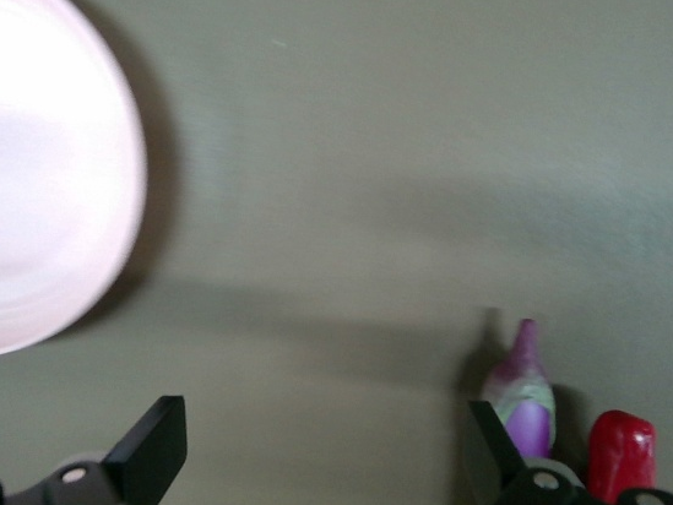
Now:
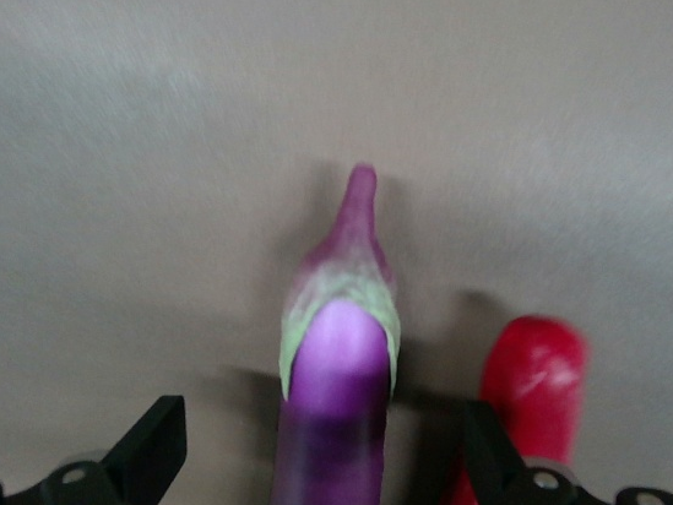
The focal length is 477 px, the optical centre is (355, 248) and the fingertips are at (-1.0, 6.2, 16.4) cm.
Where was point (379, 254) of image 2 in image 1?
[542, 371]
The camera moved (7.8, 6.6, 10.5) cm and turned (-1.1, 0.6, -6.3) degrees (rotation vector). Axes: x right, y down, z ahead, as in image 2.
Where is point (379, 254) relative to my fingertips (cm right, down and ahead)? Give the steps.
Same point in image 1: (542, 371)
Lens distortion: small
Corrected for the turn = (542, 371) rotated by (1.1, -0.6, 6.3) degrees = (521, 380)
Parallax in x = 521 - 379 = 142 px
Pixels from centre = 521 - 355 = 166 px
Depth = (focal length * move right - pixels from centre * move ahead) / parallax = (477 * 7.8 - 166 * 10.5) / 142 = (3720.6 - 1743) / 142 = 1977.6 / 142 = 13.9 cm
Right of the camera = (x - centre x) * depth / focal length = (379 - 355) * 13.9 / 477 = 0.7 cm
Down from the camera = (y - centre y) * depth / focal length = (254 - 248) * 13.9 / 477 = 0.2 cm
From the fingertips = (right, down, depth) - fingertips = (0.7, 0.2, 13.9) - (-1.0, 6.2, 16.4) = (1.7, -6.0, -2.5) cm
Would the fingertips close on that exact spot? no
